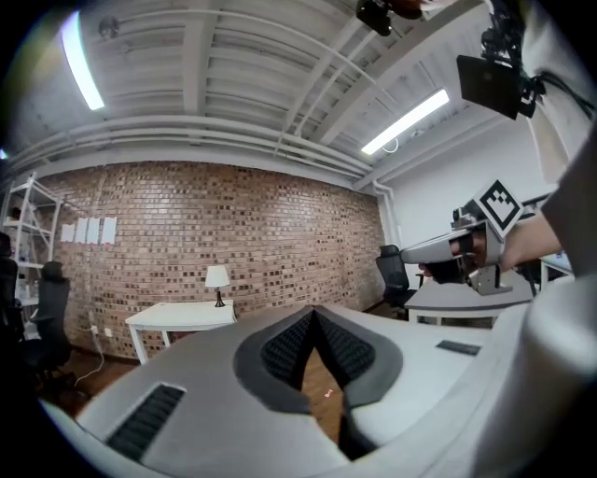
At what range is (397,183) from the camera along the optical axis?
7.760 ft

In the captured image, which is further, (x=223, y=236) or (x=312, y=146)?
(x=312, y=146)

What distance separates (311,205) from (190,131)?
173.9 centimetres

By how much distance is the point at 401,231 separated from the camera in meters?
2.22

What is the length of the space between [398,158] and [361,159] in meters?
0.79

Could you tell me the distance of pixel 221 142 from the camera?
1278 mm

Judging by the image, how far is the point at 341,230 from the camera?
7.183 ft

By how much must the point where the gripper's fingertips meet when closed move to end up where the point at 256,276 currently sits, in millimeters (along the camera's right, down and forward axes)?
(-537, 389, 1344)

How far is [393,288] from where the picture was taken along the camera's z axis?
1350mm

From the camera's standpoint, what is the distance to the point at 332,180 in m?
2.30

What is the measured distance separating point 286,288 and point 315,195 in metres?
1.38

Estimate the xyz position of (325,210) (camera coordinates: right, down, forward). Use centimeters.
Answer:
(31.5, -39.6, 210.2)

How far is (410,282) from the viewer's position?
2182 mm

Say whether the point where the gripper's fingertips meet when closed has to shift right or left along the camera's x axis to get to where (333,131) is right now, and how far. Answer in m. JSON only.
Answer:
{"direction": "right", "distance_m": 0.347}

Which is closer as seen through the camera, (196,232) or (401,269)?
(196,232)

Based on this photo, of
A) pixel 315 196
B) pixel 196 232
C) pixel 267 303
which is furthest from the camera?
pixel 315 196

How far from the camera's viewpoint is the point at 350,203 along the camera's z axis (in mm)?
2423

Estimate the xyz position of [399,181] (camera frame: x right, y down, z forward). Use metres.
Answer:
(1.858, -1.073, 2.330)

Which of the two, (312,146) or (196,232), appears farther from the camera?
(312,146)

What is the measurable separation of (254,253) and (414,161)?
8.509 feet

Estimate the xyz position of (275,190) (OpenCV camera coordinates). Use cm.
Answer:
(-37.7, -59.8, 176.6)

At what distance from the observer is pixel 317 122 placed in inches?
63.11

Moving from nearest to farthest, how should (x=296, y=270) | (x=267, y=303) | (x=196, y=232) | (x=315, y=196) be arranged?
(x=196, y=232) → (x=267, y=303) → (x=296, y=270) → (x=315, y=196)

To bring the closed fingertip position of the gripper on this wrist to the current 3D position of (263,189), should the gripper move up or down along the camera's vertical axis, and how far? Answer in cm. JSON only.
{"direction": "up", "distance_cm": 64.3}

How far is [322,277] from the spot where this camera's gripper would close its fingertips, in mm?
1819

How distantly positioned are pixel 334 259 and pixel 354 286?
0.60 m

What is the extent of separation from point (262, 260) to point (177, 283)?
91.7cm
